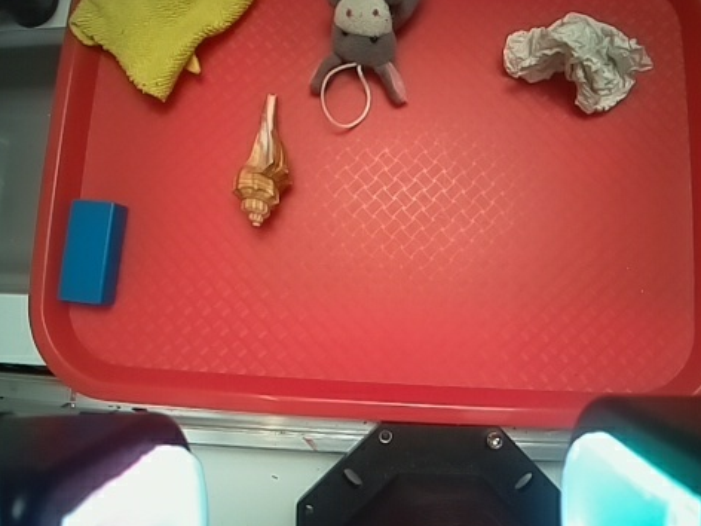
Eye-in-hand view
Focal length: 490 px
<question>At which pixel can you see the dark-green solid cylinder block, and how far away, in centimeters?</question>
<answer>The camera can't see the dark-green solid cylinder block from here.</answer>
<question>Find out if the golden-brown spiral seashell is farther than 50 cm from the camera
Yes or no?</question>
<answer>No</answer>
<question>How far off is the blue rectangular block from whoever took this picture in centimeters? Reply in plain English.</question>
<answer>28.0 cm or so.</answer>
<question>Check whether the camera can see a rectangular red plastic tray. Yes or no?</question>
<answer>Yes</answer>
